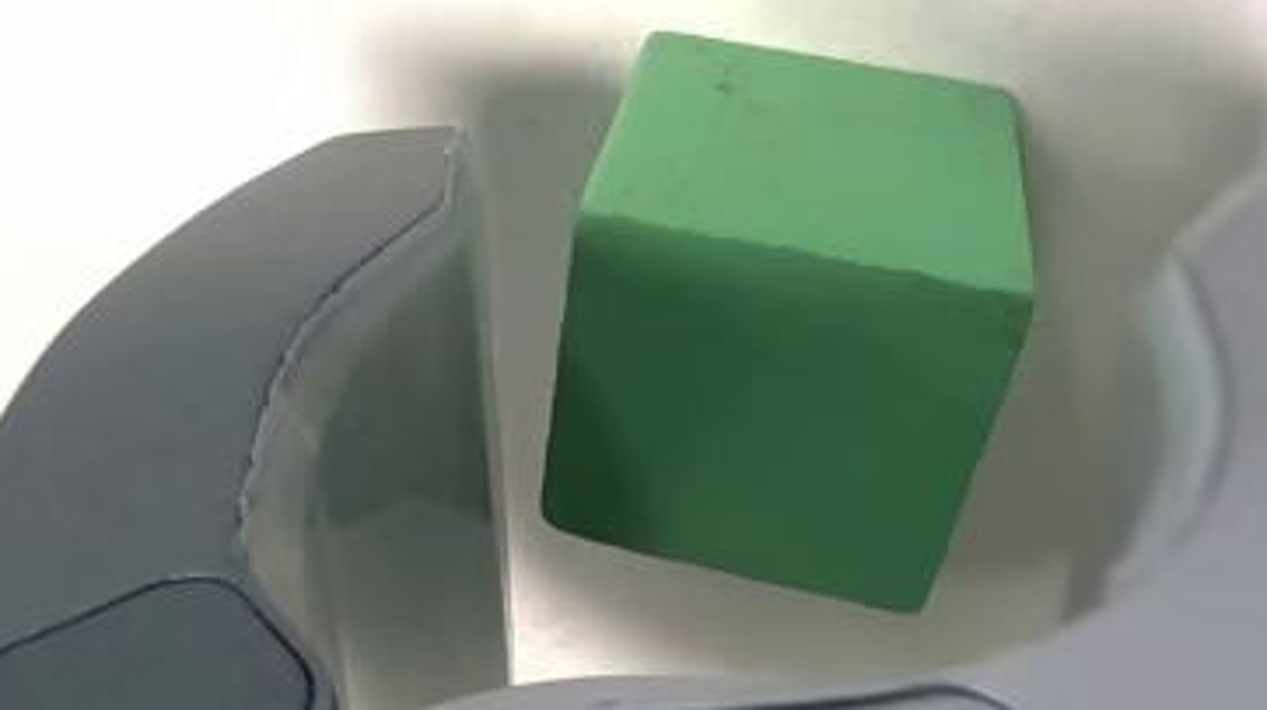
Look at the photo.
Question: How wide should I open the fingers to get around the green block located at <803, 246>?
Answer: Approximately 3.8 centimeters.

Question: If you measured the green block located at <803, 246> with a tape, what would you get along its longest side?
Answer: 5.5 centimeters or so.

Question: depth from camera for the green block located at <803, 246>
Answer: It's about 11.7 centimeters away.

